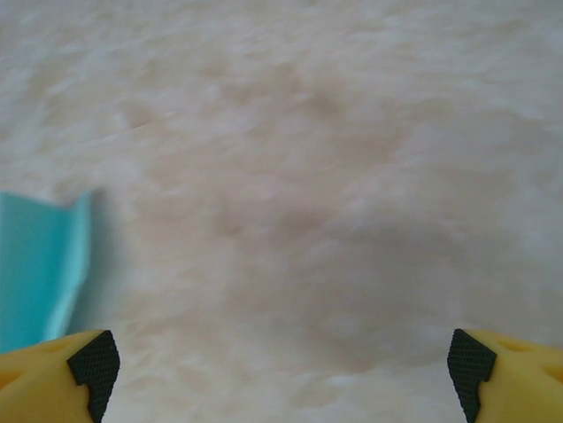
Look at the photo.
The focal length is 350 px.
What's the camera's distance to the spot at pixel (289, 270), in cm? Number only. 23
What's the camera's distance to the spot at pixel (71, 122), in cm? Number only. 31
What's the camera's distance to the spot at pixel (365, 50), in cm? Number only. 32
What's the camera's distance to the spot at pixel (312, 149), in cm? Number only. 27
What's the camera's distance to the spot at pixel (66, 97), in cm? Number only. 33
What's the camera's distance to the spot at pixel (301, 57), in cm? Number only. 32
